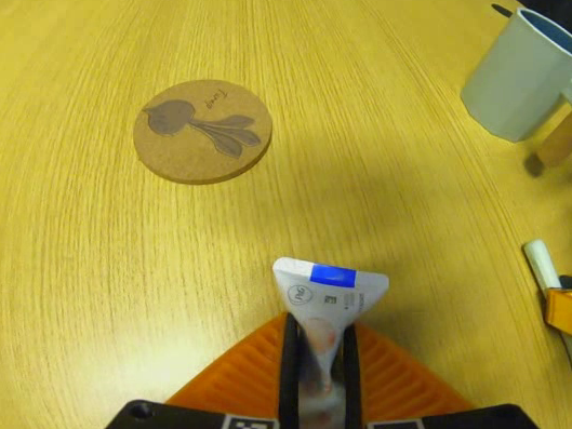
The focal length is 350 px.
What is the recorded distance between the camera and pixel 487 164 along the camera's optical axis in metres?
0.226

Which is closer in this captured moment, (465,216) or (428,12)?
(465,216)

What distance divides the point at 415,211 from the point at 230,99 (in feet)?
0.483

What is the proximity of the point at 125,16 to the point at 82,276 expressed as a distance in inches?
11.05

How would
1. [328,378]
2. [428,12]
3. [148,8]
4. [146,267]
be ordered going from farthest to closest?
[428,12]
[148,8]
[146,267]
[328,378]

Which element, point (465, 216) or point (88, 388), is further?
point (465, 216)

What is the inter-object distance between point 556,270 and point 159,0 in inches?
18.04

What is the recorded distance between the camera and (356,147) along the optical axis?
0.218 metres

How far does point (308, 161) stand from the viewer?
0.209 metres

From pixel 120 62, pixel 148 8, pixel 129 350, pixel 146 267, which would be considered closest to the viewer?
pixel 129 350

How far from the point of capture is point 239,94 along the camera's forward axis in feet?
0.736

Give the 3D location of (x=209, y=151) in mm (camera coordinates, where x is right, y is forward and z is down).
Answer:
(-47, 201, -42)

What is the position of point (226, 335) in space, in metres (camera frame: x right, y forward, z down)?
(-0.030, 0.158, 0.067)

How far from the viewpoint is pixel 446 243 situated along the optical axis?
0.628 ft

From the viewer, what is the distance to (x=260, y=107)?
0.221 meters

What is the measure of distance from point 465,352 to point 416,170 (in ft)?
0.444

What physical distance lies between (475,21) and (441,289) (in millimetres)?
439

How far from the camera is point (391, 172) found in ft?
0.696

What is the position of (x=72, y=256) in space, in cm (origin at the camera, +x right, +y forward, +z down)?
(-11.8, 16.4, 2.8)

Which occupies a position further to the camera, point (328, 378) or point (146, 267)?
point (146, 267)

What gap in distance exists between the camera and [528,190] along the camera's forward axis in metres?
0.219

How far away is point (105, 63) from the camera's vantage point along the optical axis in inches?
9.07

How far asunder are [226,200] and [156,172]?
0.154 ft
